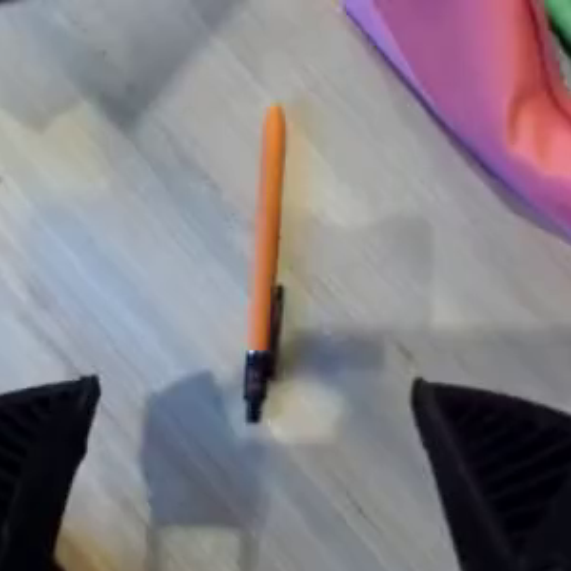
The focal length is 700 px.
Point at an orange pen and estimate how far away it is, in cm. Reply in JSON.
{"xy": [267, 292], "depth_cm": 32.1}
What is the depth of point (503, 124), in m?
0.251
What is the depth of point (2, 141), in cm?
34.6
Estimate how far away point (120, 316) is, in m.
0.341
